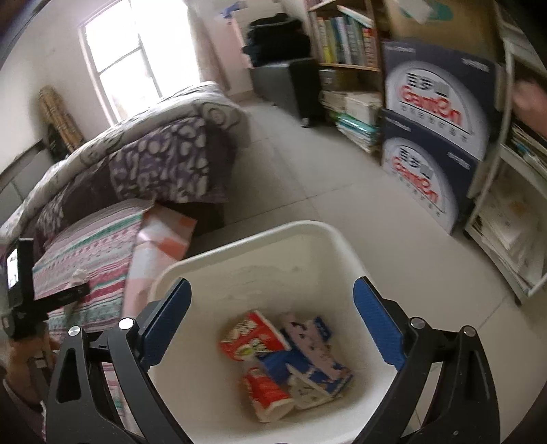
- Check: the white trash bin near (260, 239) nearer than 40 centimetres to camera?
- Yes.
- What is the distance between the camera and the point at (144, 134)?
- 44.8 centimetres.
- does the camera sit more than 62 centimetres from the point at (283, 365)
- No.
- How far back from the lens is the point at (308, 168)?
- 79.9 centimetres.
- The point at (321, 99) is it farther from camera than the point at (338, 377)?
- Yes.
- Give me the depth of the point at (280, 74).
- 97.3 centimetres.
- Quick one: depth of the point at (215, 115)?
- 50.1 centimetres.
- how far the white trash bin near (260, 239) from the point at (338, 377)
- 25.7 centimetres.
